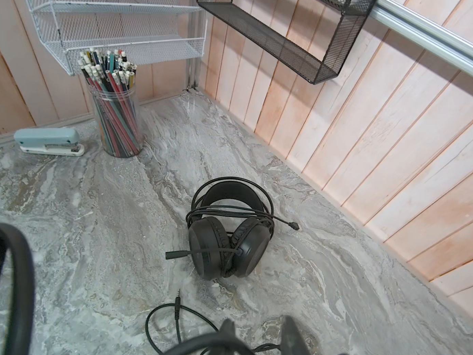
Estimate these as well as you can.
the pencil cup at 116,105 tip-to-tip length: 5.5 in
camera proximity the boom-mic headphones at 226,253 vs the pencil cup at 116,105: the boom-mic headphones
